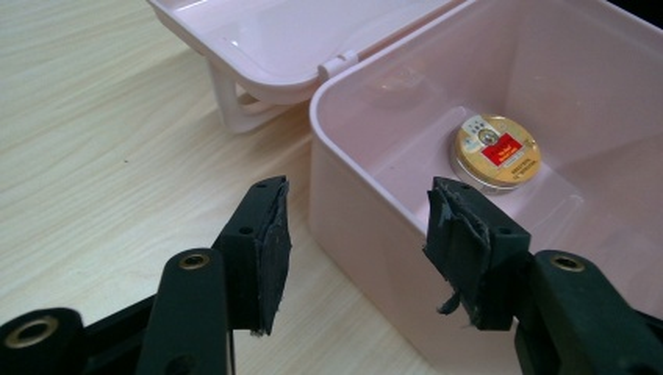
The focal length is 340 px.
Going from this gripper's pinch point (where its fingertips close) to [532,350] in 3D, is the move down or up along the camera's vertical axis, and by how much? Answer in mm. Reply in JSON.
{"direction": "down", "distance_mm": 25}

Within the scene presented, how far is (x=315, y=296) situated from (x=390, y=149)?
0.137m

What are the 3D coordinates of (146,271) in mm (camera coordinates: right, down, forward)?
(-126, 57, 230)

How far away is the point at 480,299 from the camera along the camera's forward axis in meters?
0.077

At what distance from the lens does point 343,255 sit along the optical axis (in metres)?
0.220

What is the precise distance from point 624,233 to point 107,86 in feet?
1.511

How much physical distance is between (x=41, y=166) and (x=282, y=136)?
187 mm

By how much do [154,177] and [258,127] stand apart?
9.4 centimetres

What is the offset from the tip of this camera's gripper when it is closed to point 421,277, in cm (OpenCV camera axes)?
(3.1, 3.3, 3.8)

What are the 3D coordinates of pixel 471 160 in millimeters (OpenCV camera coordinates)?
(112, -22, 270)

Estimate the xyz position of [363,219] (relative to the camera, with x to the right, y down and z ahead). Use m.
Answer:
(0.015, 0.015, 0.160)

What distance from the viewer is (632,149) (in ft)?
0.808

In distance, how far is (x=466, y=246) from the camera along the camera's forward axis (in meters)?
0.082

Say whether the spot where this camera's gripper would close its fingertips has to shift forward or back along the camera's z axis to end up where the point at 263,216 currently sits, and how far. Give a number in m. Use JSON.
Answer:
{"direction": "back", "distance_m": 0.032}

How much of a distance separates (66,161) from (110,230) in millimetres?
75

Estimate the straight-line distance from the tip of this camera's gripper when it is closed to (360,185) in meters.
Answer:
0.029

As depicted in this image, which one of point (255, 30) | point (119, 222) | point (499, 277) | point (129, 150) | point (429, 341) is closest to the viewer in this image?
point (499, 277)

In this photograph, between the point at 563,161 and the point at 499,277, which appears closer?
the point at 499,277

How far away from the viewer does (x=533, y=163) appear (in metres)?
0.274

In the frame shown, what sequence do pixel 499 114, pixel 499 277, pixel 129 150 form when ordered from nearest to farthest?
1. pixel 499 277
2. pixel 129 150
3. pixel 499 114

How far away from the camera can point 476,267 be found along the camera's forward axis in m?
0.078

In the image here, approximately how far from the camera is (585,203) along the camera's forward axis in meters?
0.287

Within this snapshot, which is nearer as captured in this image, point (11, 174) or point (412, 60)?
point (412, 60)

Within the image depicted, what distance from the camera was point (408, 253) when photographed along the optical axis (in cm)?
14.6

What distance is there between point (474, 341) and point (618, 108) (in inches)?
8.16

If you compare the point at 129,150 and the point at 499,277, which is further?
the point at 129,150

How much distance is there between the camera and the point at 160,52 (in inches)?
13.12
